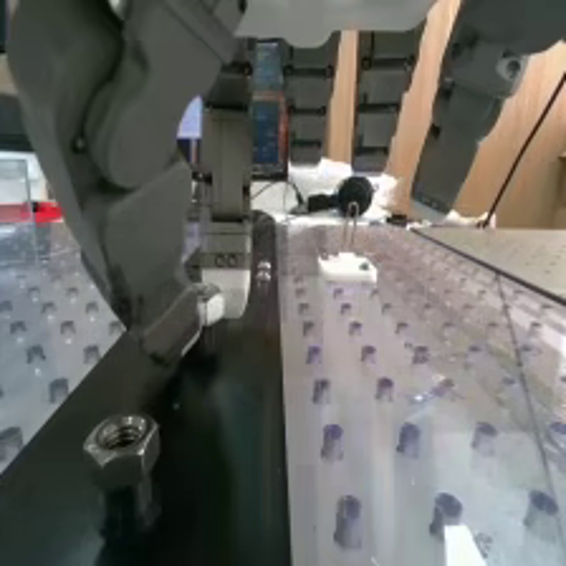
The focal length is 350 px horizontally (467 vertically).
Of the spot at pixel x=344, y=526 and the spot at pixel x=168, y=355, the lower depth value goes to the spot at pixel x=344, y=526.
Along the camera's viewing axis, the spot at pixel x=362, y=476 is 94 millimetres out.
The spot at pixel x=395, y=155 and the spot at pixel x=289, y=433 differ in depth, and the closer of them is the spot at pixel x=289, y=433.
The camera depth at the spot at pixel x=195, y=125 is 1082 millimetres.
